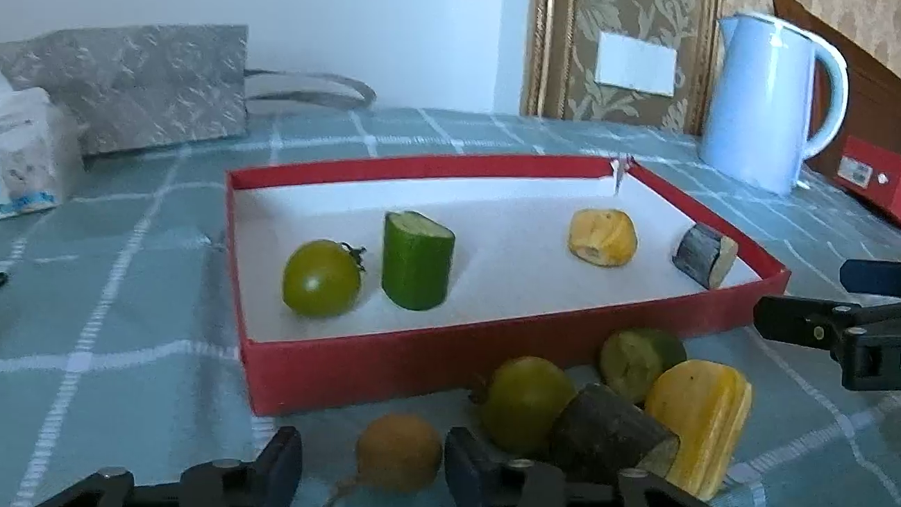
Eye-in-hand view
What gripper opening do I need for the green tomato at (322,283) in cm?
3.5

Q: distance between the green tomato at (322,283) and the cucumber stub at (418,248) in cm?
4.6

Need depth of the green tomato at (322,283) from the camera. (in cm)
22.3

